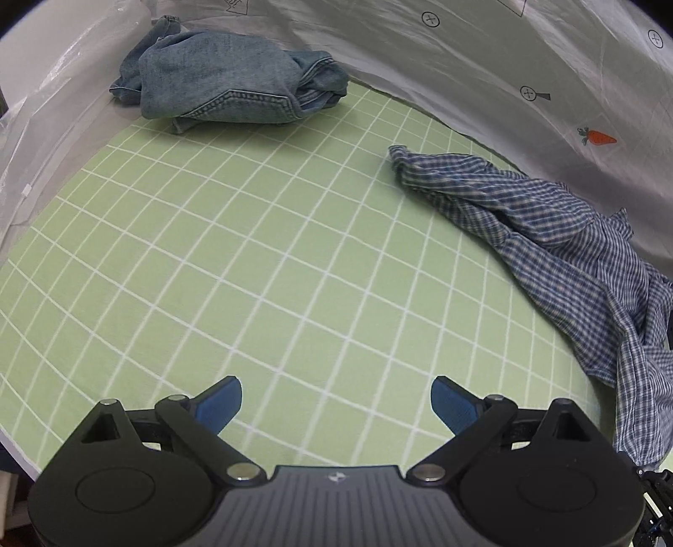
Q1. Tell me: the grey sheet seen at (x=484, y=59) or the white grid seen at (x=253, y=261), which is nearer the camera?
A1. Depth-wise, of the grey sheet seen at (x=484, y=59) and the white grid seen at (x=253, y=261), the nearer is the white grid.

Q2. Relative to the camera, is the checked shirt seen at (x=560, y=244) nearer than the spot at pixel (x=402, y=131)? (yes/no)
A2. yes

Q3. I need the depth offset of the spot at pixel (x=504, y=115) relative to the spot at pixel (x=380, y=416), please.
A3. Behind the spot at pixel (x=380, y=416), at a greater camera distance, sits the spot at pixel (x=504, y=115), by 17.2 centimetres.

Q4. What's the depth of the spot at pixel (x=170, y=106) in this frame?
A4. The spot at pixel (x=170, y=106) sits 27.1 centimetres from the camera.

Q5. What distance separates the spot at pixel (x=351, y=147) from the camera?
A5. The distance from the camera to the spot at pixel (x=351, y=147) is 36.2 centimetres.

